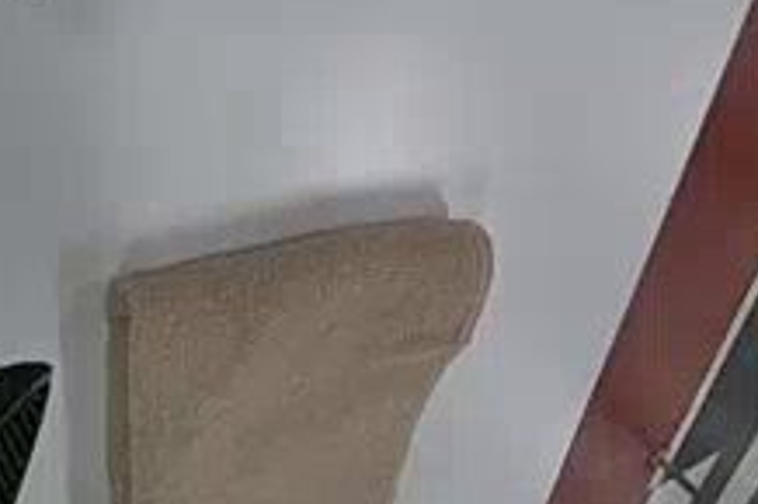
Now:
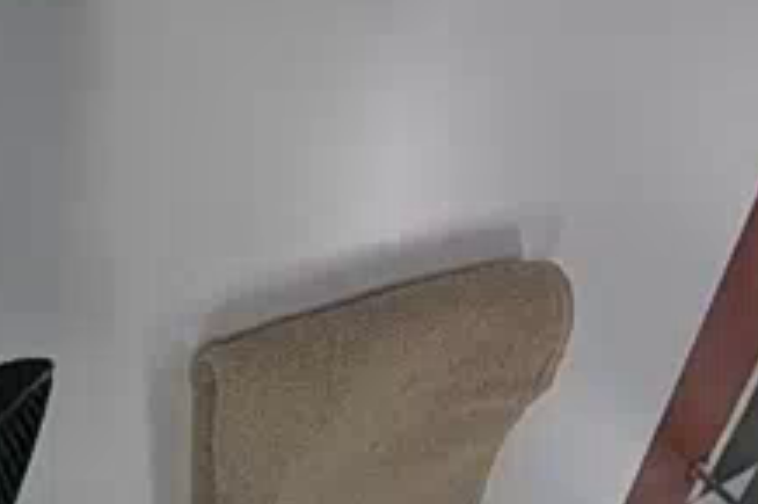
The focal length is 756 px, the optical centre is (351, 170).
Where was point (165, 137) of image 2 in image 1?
[72, 65]
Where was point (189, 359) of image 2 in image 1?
[104, 292]
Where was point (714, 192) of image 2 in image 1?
[643, 157]
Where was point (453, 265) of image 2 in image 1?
[377, 215]
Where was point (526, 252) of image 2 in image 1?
[451, 211]
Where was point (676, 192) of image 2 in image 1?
[603, 154]
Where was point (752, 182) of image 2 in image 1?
[681, 148]
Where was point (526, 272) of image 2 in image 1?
[448, 228]
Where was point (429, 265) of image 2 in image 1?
[351, 214]
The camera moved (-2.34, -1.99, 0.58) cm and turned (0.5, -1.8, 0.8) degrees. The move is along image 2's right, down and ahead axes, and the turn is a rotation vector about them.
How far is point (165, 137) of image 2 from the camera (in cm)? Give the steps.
In image 1: (72, 65)
Lens distortion: small
Corrected for the turn = (72, 65) rotated by (-0.5, 1.8, -0.8) degrees = (98, 77)
Shift in x = 98 − 165 = -67 px
Pixels from centre = 98 − 351 = -253 px
Depth = (focal length × move right − pixels from centre × move ahead) / shift = (756 × (-2.34) − (-253) × 0.58) / (-67) = (-1769.04 − (-146.74)) / (-67) = -1622.3 / (-67) = 24.2 cm
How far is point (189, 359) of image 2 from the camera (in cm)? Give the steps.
In image 1: (104, 292)
Lens distortion: small
Corrected for the turn = (104, 292) rotated by (-0.5, 1.8, -0.8) degrees = (131, 301)
Shift in x = 131 − 189 = -58 px
Pixels from centre = 131 − 351 = -220 px
Depth = (focal length × move right − pixels from centre × move ahead) / shift = (756 × (-2.34) − (-220) × 0.58) / (-58) = (-1769.04 − (-127.6)) / (-58) = -1641.44 / (-58) = 28.3 cm
